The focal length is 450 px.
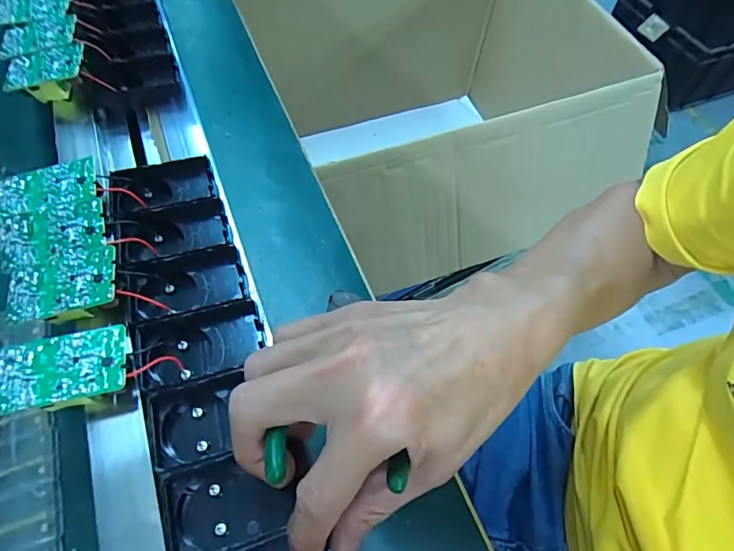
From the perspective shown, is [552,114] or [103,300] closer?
[103,300]

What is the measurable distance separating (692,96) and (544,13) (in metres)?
1.035

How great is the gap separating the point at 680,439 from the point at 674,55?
1533 millimetres

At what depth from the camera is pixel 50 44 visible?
0.365 m

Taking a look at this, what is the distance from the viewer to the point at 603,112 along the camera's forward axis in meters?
0.568

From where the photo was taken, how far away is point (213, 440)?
257 mm

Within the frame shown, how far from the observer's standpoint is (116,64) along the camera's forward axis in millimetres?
380

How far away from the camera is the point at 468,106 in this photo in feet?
3.431

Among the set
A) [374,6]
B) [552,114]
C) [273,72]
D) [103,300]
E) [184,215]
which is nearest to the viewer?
[103,300]

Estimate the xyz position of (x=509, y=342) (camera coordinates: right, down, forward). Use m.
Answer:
(0.067, 0.032, 0.215)

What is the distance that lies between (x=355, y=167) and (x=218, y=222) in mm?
208

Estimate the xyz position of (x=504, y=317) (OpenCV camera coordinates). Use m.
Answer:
(0.067, 0.021, 0.222)

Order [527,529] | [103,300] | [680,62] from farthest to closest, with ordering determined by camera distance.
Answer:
[680,62], [527,529], [103,300]

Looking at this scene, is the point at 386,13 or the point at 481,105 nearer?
the point at 386,13

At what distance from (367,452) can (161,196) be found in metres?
0.257

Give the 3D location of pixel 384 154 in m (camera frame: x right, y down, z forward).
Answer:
(0.018, -0.130, 0.486)

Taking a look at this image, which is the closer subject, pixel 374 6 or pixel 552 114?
pixel 552 114

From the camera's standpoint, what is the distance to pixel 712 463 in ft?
1.022

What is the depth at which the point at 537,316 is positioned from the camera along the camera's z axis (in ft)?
0.748

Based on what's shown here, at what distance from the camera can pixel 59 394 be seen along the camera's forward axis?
228 millimetres

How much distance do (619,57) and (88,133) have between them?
1.181 metres

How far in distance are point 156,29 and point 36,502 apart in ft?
1.286

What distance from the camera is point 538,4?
36.29 inches
